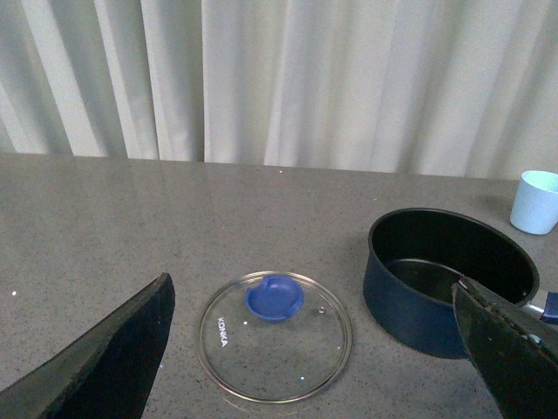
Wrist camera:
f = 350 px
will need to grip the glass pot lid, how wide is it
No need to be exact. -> ~162 mm
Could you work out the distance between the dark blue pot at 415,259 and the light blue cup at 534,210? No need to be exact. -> ~222 mm
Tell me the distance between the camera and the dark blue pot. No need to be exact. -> ~477 mm
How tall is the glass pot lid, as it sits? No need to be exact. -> ~54 mm
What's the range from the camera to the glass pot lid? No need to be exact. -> ~368 mm
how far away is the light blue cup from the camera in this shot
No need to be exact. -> ~528 mm
